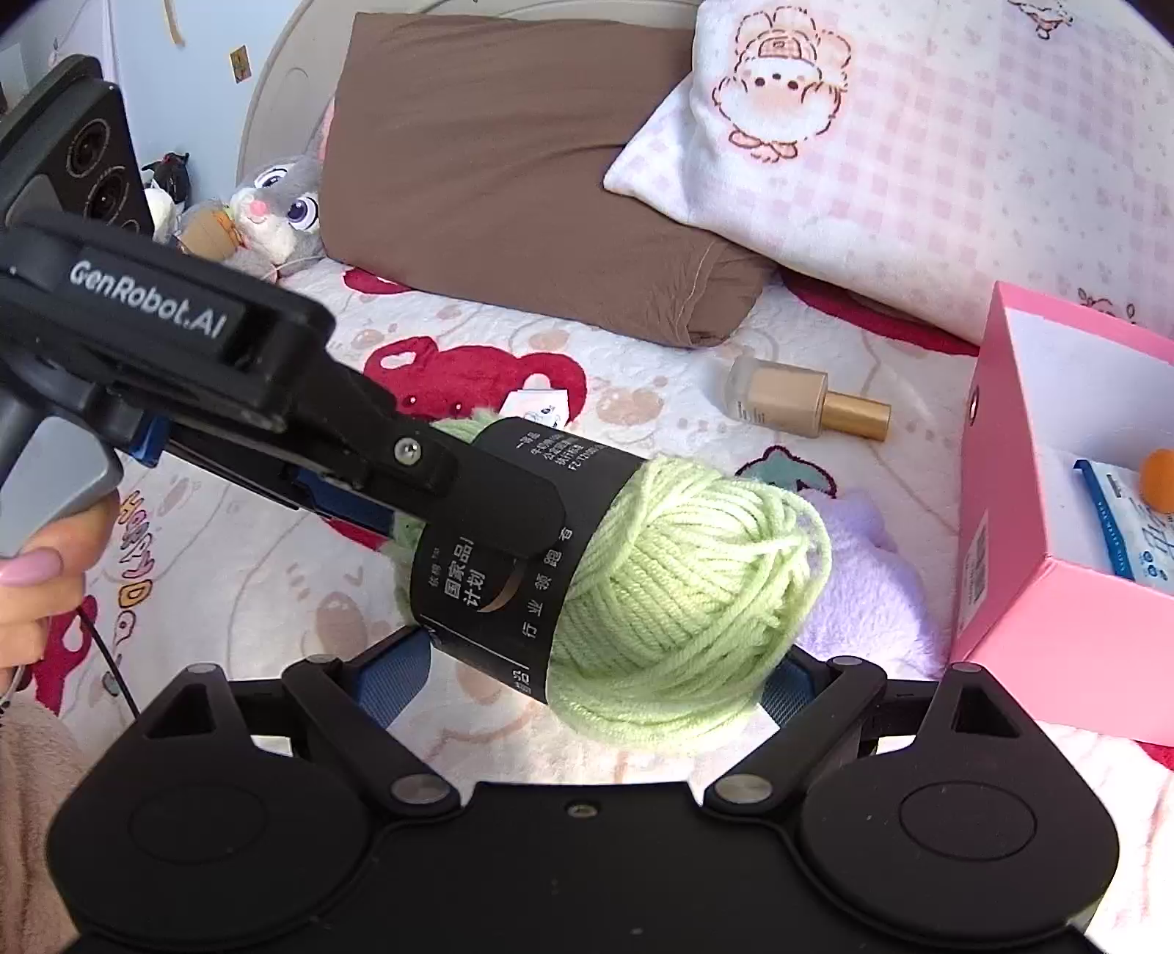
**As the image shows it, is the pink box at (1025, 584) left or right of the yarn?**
Right

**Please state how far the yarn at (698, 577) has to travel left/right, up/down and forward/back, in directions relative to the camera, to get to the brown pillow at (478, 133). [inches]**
Left 4.9 inches, then up 15.5 inches, then forward 13.7 inches

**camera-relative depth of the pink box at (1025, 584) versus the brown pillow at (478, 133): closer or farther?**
Closer

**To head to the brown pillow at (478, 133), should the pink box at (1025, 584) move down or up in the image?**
Up

